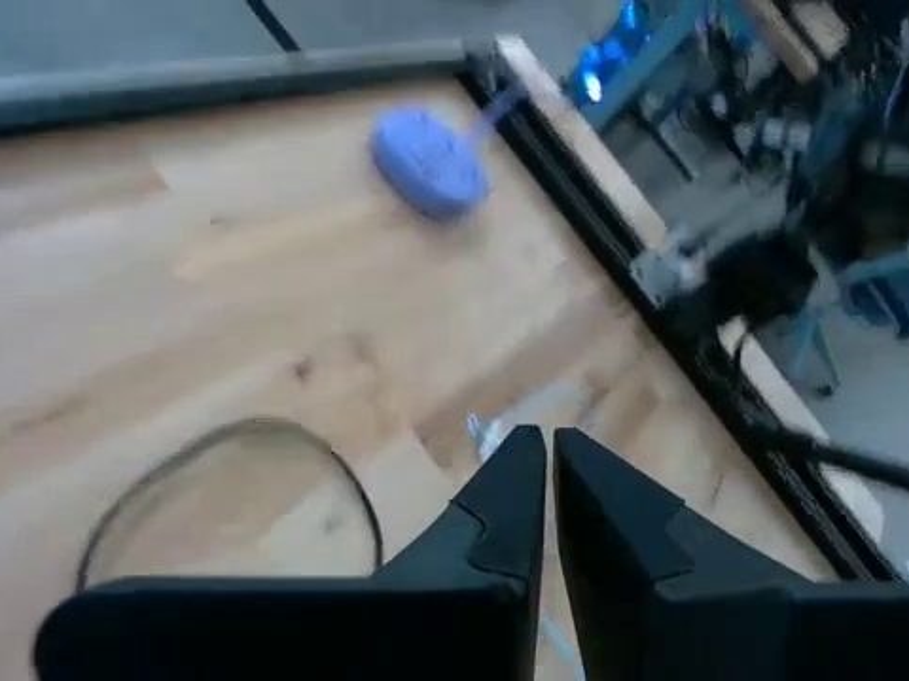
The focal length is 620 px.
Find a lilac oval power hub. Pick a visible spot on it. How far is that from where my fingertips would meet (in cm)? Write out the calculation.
Where the fingertips would meet: pixel (544, 452), depth ≈ 11.0 cm
Lilac oval power hub: pixel (427, 157), depth ≈ 52.6 cm
Ahead = object depth - fingertip depth = 52.6 - 11.0 = 41.6 cm
Right of the fingertips ≈ -6.2 cm
Down from the fingertips ≈ -18.0 cm
Total distance = √(ahead² + right² + down²) = √(41.6² + (-6.2)² + (-18.0)²) = 45.7 cm
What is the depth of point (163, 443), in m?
0.332
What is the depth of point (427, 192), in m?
0.519
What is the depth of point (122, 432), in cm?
32.3
